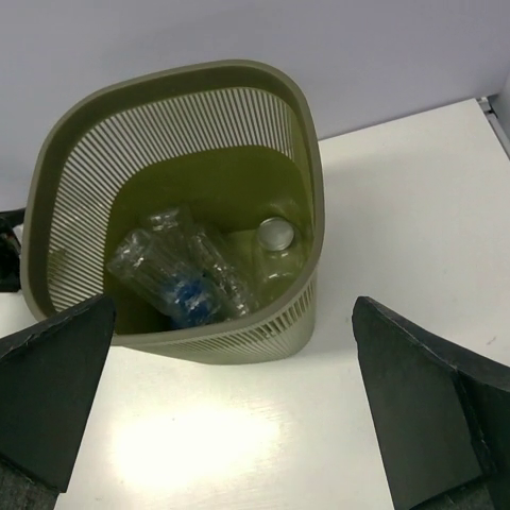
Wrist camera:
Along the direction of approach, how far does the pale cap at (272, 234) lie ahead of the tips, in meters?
0.318 m
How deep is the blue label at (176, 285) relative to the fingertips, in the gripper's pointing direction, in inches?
8.3 in
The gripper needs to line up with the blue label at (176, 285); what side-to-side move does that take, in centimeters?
left: 8.0 cm
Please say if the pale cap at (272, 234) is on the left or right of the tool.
right
